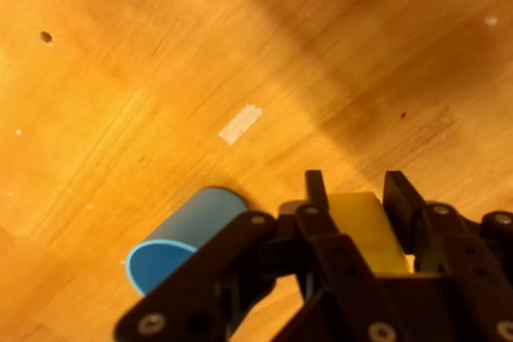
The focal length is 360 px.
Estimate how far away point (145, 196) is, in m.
0.329
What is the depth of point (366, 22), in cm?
22.5
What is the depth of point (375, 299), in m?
0.076
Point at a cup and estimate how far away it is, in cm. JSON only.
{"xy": [216, 204], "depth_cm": 28.1}
